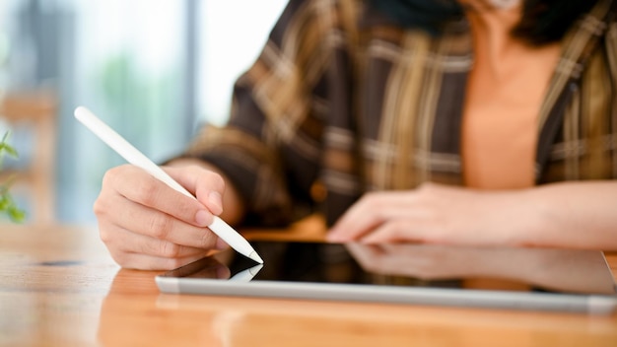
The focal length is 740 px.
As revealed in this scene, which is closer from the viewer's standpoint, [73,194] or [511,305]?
[511,305]

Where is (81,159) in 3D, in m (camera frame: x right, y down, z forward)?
(-1.39, -0.09, 4.53)

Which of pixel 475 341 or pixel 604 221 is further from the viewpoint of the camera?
pixel 604 221

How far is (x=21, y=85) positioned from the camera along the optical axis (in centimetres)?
458

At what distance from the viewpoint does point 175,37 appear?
426 centimetres

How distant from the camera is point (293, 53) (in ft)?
3.77

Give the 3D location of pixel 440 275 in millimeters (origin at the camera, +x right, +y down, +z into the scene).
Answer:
(89, 69, 501)

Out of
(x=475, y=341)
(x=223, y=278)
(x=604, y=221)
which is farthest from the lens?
(x=604, y=221)

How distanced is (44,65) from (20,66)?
0.17 m

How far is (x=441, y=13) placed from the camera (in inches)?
42.1

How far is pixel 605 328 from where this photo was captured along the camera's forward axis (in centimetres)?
38

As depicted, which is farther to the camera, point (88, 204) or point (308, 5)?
point (88, 204)

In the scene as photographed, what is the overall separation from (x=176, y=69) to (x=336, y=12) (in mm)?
3257

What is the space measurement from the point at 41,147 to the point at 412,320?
8.40ft

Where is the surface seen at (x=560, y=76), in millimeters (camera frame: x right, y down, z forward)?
(328, -126, 964)

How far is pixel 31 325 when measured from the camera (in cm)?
40

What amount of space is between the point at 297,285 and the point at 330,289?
0.9 inches

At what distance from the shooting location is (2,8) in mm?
4539

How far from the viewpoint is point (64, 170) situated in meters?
4.56

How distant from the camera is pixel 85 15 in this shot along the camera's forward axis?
4.36 meters

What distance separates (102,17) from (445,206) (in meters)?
3.87

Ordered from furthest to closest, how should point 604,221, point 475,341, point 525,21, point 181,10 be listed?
point 181,10
point 525,21
point 604,221
point 475,341

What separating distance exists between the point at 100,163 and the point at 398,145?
3.71m
